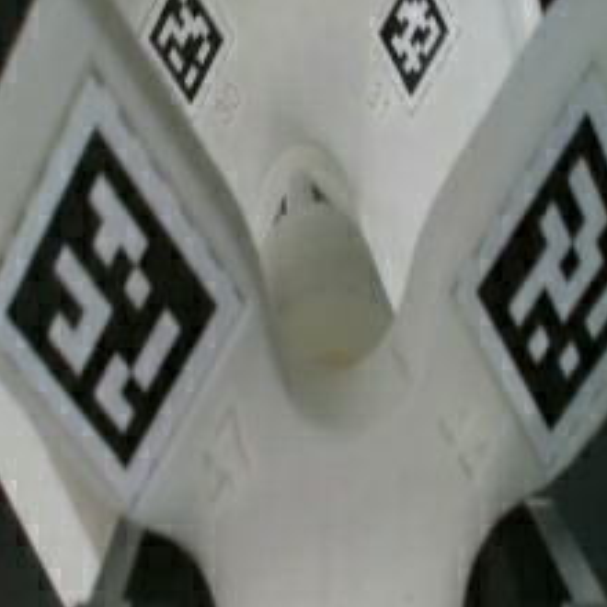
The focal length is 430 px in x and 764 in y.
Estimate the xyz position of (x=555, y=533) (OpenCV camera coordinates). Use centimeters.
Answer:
(4.3, 2.2, 7.4)

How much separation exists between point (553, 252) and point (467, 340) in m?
0.01

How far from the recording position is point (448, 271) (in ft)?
0.20

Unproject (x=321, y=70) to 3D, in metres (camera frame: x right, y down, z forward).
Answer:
(0.007, -0.053, 0.175)

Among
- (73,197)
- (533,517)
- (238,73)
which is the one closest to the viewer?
(73,197)

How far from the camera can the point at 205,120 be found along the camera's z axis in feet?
0.55

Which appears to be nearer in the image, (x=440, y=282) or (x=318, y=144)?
(x=440, y=282)

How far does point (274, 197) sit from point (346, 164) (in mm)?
39

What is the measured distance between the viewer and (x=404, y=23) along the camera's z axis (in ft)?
0.57

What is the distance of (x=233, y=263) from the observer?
0.06m

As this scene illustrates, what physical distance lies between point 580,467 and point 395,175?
0.14 m

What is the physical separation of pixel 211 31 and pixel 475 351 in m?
0.14

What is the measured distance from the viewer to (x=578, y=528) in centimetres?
23.4

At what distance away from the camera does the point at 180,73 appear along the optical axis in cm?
17.0

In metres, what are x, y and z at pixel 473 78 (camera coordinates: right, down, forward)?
(0.070, -0.052, 0.178)

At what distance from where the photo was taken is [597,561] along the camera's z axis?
0.24 metres

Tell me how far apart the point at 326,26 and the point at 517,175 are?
0.12 metres

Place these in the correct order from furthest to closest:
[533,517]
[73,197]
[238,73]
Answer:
[238,73] → [533,517] → [73,197]

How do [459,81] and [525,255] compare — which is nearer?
[525,255]

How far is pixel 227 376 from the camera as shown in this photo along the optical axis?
0.06 metres

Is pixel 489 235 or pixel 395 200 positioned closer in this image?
pixel 489 235

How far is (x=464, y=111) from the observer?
180mm
